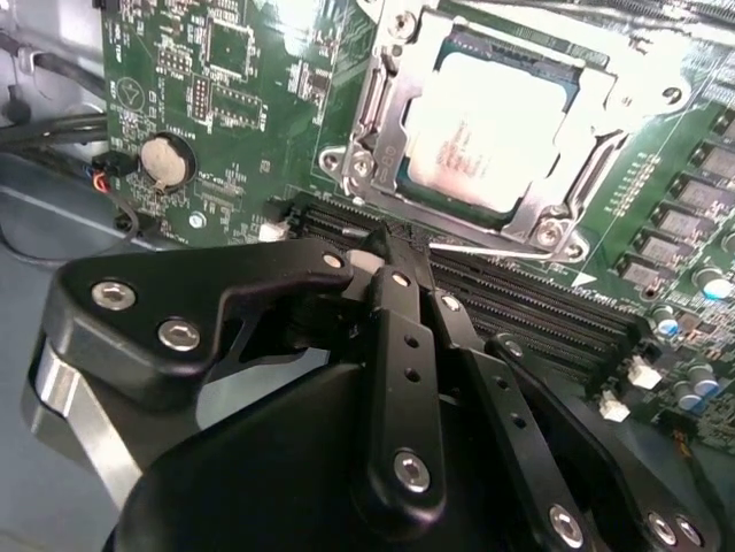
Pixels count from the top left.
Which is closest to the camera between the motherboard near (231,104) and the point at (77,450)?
The point at (77,450).
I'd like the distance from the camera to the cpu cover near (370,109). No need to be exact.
15 cm.
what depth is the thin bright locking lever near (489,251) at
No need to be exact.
17 cm.
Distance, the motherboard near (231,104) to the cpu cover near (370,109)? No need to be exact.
5 cm.
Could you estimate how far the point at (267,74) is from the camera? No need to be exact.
16 cm.
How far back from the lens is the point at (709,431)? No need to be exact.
19 cm.
